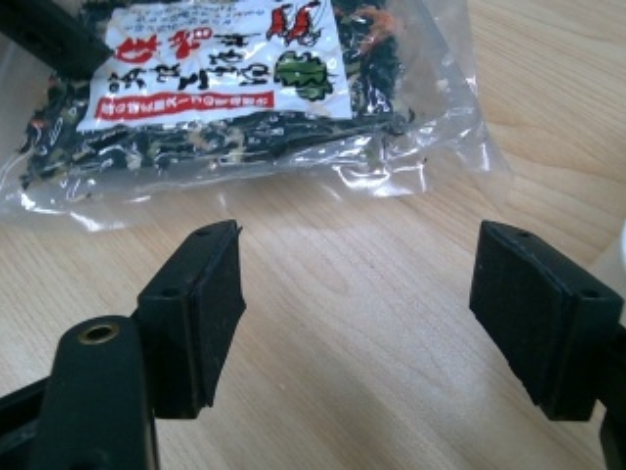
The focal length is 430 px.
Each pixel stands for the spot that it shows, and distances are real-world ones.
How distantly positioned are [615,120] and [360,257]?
0.506 ft

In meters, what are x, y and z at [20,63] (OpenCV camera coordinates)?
(-0.157, -0.092, 0.230)

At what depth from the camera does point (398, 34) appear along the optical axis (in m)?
0.225

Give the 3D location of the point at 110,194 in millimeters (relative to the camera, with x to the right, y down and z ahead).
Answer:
(-88, -17, 185)

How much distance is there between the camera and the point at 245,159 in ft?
0.582

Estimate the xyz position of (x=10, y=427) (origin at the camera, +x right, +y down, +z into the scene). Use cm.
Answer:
(-4.5, 2.9, 6.4)

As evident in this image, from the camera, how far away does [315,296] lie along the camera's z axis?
0.528ft

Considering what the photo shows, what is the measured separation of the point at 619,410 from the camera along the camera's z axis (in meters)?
0.066

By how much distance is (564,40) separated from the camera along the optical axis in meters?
0.243

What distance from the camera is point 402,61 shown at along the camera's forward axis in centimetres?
21.4

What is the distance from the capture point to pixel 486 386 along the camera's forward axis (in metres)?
0.144

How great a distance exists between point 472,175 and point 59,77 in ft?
0.647

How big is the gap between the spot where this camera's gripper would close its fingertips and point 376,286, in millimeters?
54

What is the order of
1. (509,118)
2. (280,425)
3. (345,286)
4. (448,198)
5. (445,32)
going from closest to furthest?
(280,425)
(345,286)
(448,198)
(509,118)
(445,32)

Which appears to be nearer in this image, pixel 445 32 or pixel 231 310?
pixel 231 310

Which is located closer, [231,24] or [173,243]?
[173,243]

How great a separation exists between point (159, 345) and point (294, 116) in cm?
13.6

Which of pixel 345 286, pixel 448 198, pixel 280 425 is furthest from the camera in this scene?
pixel 448 198

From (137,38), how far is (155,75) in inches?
1.27

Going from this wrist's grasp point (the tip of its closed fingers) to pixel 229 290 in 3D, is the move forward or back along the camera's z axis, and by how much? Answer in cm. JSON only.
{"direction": "back", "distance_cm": 2.0}

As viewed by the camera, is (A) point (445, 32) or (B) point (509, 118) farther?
(A) point (445, 32)

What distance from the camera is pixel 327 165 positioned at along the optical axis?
0.190 meters

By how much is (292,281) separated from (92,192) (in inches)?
3.83

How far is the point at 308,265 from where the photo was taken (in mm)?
168

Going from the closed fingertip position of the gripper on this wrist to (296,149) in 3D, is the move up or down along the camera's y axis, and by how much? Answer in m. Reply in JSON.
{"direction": "up", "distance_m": 0.042}

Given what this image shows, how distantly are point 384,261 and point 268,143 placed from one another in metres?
0.068

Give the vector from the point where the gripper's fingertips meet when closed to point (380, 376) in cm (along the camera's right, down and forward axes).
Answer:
(1.2, 4.2, 3.4)
